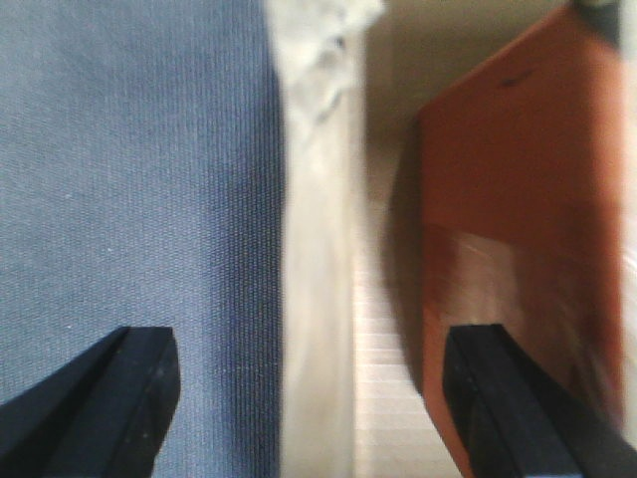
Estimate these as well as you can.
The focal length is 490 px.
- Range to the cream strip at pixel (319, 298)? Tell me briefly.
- Roughly 18.7 cm from the viewpoint.
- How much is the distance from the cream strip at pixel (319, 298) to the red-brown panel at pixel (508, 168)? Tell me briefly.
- About 8.8 cm, straight-line.
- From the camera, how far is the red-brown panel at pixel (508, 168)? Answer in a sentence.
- The red-brown panel at pixel (508, 168) sits about 12.5 cm away.
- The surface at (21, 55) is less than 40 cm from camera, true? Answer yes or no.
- yes
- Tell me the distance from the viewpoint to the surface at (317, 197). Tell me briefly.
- Somewhere near 12.1 cm.
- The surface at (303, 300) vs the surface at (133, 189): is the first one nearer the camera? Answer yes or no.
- yes
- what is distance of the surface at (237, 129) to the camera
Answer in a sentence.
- It's roughly 22.5 cm from the lens.
